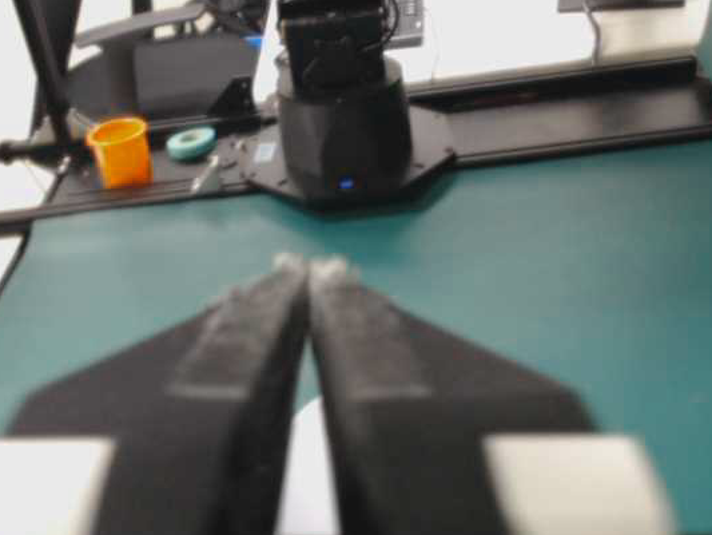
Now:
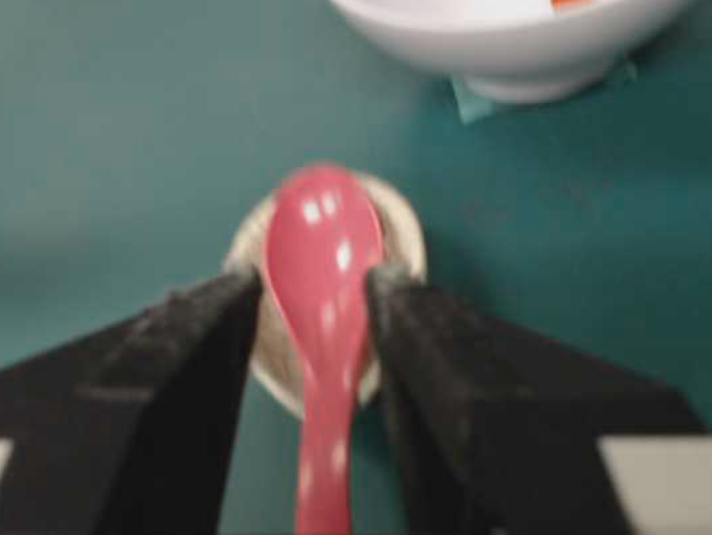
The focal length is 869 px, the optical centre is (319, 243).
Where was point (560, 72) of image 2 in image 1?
out of view
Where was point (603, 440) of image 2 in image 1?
on the gripper
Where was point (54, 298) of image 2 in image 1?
out of view
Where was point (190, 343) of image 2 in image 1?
on the gripper
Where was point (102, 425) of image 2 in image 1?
on the gripper
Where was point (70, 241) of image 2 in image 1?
out of view
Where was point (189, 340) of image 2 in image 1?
on the gripper
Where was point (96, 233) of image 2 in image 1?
out of view
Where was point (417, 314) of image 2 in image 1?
on the gripper
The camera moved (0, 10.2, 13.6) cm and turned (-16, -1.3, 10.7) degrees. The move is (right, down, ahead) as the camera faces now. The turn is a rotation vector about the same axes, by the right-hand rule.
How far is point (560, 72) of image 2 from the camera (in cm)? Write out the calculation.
In image 1: out of view, so can't triangulate
Depth by eye ≈ 28.8 cm
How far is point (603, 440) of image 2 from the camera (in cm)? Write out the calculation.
In image 1: it moves with the camera, so can't triangulate
Depth by eye ≈ 7.8 cm
